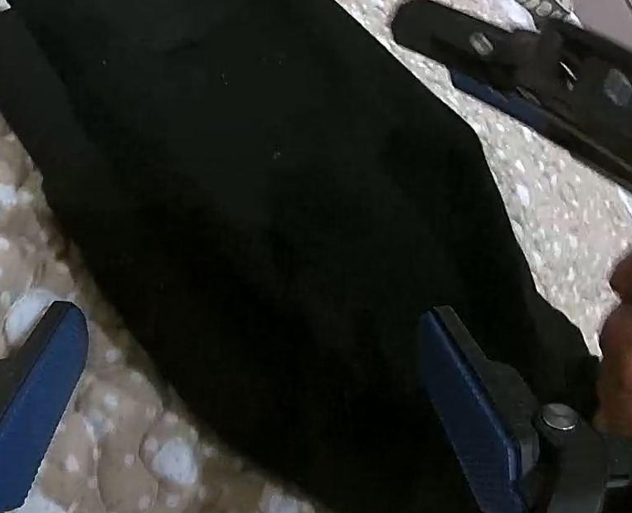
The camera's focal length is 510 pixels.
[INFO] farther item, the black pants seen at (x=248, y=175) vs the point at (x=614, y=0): the point at (x=614, y=0)
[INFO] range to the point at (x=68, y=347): 3.8 inches
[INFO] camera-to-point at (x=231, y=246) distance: 4.9 inches
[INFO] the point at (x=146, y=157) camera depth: 4.5 inches
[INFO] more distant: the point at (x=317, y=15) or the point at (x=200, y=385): the point at (x=317, y=15)
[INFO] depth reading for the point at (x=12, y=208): 4.2 inches
